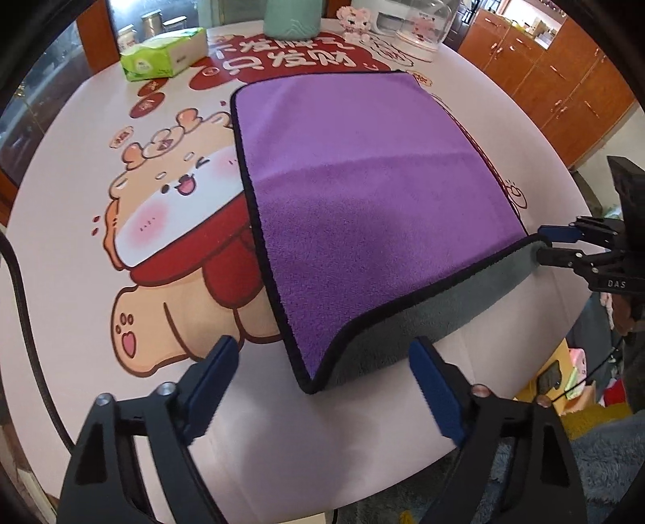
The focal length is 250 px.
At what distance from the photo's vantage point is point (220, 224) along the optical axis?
0.580 feet

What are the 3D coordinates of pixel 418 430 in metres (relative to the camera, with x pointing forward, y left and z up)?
(0.147, -0.073, -0.117)

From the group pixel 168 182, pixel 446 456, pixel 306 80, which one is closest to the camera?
pixel 446 456

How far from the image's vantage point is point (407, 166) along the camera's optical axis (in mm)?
217

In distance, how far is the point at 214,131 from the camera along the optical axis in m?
0.208

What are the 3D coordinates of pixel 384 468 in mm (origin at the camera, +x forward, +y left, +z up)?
(136, -47, -143)

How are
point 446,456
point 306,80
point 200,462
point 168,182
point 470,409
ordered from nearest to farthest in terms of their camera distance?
point 470,409
point 200,462
point 446,456
point 168,182
point 306,80

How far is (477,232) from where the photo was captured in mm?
206

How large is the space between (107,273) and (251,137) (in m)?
0.179

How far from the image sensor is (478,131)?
0.285 metres

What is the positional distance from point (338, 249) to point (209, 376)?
125 millimetres

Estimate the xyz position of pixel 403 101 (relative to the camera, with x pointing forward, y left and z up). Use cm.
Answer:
(26.0, -11.0, 22.8)

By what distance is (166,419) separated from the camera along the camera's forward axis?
54 millimetres

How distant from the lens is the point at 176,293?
0.156 meters

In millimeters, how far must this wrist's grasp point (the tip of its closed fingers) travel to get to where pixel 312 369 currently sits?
32

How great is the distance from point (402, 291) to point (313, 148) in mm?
146

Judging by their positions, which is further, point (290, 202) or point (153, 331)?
point (290, 202)

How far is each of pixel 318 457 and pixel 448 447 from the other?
0.353 feet

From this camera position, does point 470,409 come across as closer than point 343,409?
Yes

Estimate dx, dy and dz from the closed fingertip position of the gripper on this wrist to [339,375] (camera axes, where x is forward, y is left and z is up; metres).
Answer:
(0.001, -0.011, -0.023)

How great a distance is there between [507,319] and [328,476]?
8.17 inches

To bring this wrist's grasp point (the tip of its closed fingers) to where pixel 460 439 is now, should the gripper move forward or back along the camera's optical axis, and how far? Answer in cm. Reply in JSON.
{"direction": "back", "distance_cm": 7.5}

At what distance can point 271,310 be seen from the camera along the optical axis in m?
0.162

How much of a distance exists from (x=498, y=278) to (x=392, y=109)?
9.05 inches

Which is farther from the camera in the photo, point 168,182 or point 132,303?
point 168,182

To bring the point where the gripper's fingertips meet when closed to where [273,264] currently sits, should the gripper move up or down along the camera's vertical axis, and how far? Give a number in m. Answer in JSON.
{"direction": "up", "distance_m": 0.041}

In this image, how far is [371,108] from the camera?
0.242 metres
